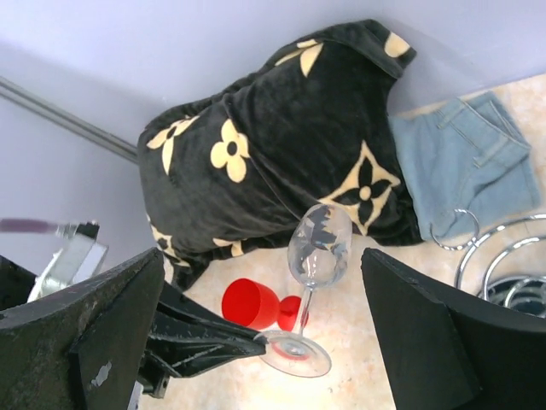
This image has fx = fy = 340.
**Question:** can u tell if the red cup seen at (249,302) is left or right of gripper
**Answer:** left

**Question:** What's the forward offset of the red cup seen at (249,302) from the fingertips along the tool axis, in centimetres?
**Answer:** 14.9cm

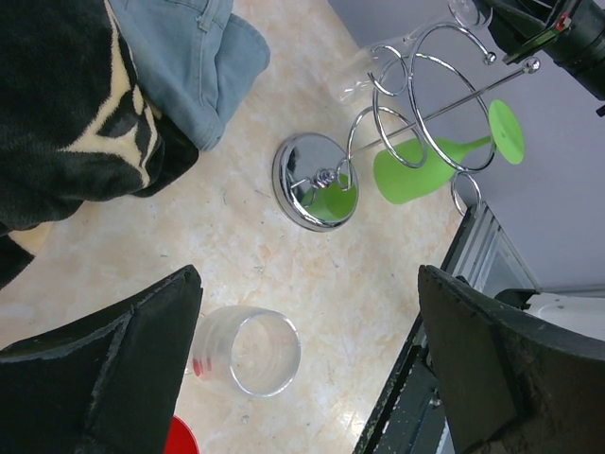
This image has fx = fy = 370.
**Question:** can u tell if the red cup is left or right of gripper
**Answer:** left

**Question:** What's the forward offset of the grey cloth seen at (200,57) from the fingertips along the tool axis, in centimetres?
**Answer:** 34.2cm

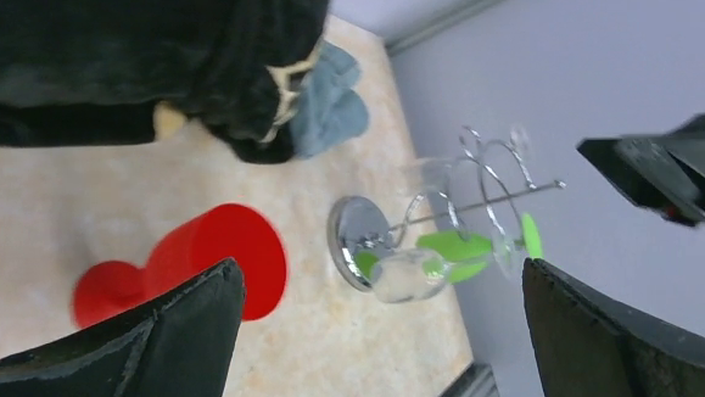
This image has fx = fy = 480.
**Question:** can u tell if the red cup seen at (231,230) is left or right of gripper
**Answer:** left

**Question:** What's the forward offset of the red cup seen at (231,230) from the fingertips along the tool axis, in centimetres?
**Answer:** 11.5cm

